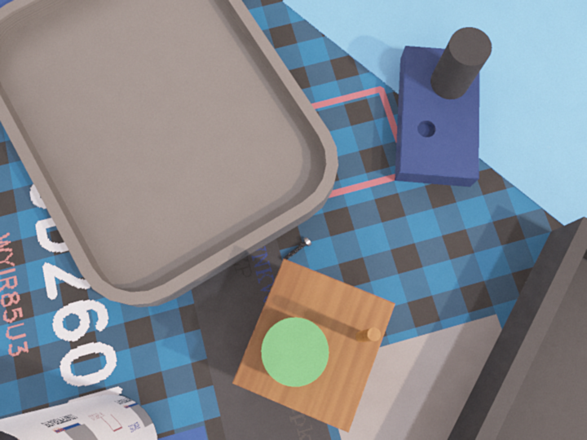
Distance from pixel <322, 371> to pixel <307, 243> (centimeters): 9.3
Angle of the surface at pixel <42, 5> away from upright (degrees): 0
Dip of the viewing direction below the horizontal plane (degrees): 77
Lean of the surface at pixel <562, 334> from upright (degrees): 90
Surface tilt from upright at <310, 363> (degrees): 90
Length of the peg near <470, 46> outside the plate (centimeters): 3.9
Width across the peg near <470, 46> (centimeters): 2.2
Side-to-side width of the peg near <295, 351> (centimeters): 2.8
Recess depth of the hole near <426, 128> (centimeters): 0.5
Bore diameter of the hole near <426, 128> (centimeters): 1.0
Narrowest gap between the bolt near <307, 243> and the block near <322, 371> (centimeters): 0.5
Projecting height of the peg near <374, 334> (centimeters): 4.2
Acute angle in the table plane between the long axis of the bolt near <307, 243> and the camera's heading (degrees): 52
